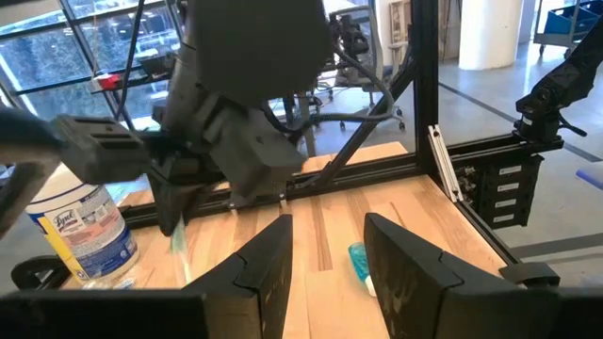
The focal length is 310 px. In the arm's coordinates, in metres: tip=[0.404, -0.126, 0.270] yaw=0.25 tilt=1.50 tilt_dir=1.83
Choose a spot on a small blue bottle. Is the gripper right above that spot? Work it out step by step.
Small blue bottle: at (356, 250)
Where the gripper would land: below the picture
Gap right in the picture ~ 0.027 m
Gap up in the picture ~ 0.279 m
Picture right, in the arm's axes = (cos(yaw), sin(yaw)) = (cos(0.25), sin(0.25)) = (0.969, 0.247)
Picture up, in the arm's axes = (-sin(yaw), cos(yaw)) = (-0.247, 0.969)
Move = gap right * picture right + gap up * picture up = 0.027 * (0.969, 0.247) + 0.279 * (-0.247, 0.969) = (-0.043, 0.277) m
Target = tip + move = (0.404, -0.126) + (-0.043, 0.277) = (0.361, 0.151) m
Distance to move = sqrt((-0.043)**2 + 0.277**2) = 0.280 m
Lined up (within 0.02 m)? 0.280 >= 0.02, so no
